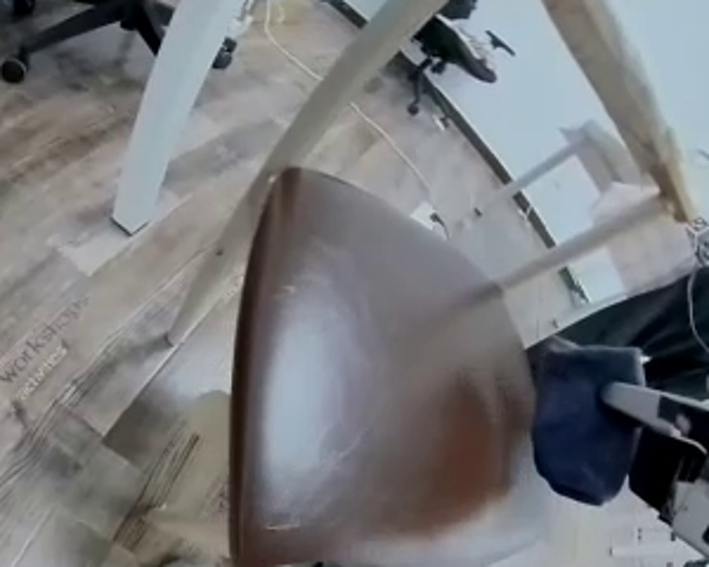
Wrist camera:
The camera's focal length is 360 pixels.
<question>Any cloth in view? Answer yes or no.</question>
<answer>yes</answer>
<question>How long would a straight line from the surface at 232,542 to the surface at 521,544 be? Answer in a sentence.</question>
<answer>In the real scene, the surface at 232,542 and the surface at 521,544 are separated by 296 mm, point to point.</answer>
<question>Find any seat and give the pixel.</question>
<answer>358,383</answer>
